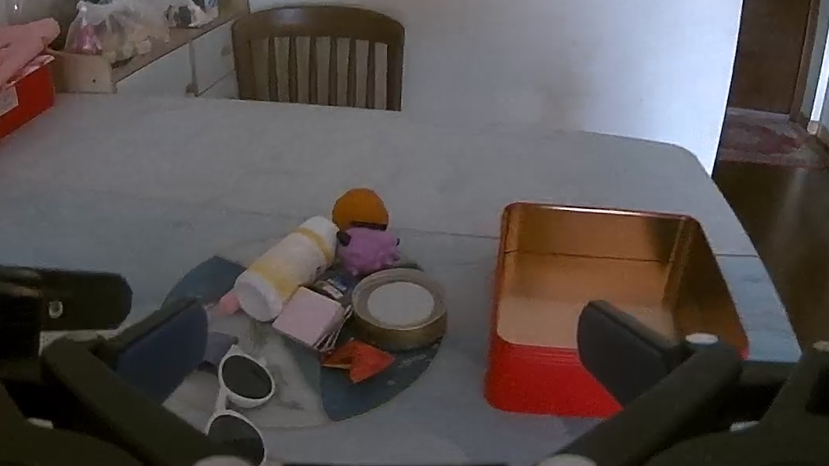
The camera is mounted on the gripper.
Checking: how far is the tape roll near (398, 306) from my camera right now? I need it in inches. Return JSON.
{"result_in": 17.6}

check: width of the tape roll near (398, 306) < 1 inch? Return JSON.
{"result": false}

